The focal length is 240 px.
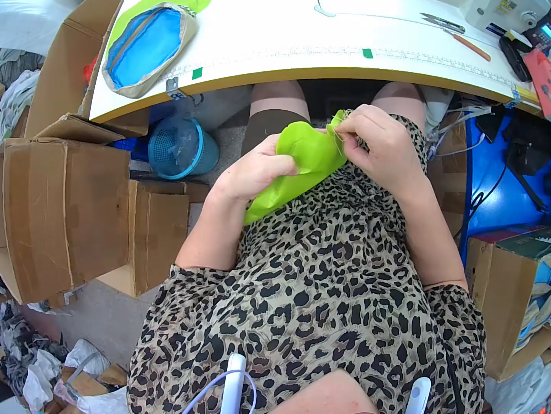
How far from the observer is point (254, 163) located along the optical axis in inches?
9.06

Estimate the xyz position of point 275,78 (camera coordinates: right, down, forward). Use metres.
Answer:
(0.002, -0.204, 0.332)

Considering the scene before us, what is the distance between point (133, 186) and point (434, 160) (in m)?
0.933

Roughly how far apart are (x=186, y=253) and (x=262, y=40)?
0.365 metres

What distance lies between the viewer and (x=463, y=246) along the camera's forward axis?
1.407 ft

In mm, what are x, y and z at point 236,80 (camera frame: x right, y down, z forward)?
(-63, -208, 343)

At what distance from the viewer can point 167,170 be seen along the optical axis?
1014 mm

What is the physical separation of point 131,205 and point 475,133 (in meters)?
0.988

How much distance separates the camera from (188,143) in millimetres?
938

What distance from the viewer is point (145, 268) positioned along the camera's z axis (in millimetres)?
688

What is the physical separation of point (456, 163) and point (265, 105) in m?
0.523

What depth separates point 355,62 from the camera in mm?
292

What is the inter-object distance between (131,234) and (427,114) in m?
0.916

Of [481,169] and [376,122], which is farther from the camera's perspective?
[481,169]

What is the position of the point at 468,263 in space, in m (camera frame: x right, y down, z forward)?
(0.459, 0.133, 0.403)

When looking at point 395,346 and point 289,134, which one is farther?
point 289,134

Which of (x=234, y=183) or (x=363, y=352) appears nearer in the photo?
(x=363, y=352)

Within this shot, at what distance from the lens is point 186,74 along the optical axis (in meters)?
0.335

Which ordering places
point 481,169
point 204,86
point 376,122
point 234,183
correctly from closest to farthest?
point 376,122
point 234,183
point 204,86
point 481,169

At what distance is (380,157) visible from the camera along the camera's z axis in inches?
8.56

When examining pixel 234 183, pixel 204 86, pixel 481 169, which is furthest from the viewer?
pixel 481 169

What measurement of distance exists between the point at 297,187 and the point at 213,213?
0.108 meters

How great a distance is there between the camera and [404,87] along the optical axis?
0.442 metres
